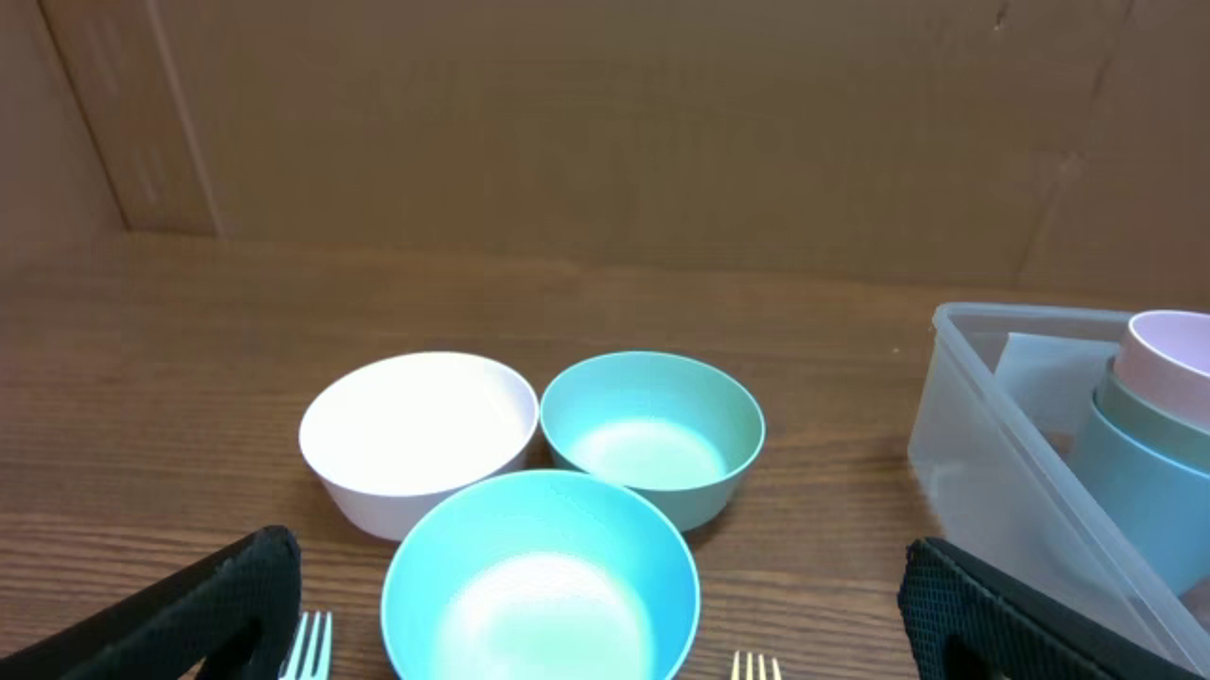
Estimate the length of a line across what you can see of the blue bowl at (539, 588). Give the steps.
Physical size ≈ 11.9 cm
Opposite edges: (388, 575), (696, 575)
Size in the image = 696 - 388 = 308 px
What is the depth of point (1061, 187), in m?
0.56
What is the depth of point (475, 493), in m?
0.27
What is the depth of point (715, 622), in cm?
27.6
